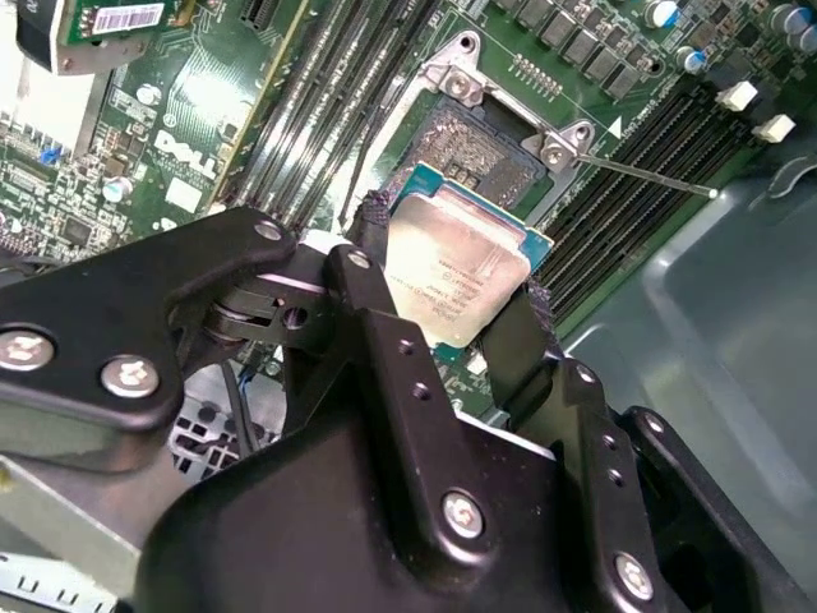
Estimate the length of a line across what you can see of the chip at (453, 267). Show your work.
Physical span ≈ 4.2 cm
Edge pixels: (388, 226), (507, 302)
Apparent span = √((507 - 388)² + (302 - 226)²) = 141 px
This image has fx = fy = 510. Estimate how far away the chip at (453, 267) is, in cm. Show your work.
Distance = focal length × physical span / apparent span = 510 × 4.2 / 141 = 15.2 cm
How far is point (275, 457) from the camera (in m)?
0.07
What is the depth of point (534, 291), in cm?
14.9
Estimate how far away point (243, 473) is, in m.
0.06
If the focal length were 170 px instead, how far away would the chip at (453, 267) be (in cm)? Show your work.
Distance = focal length × physical span / apparent span = 170 × 4.2 / 141 = 5.1 cm
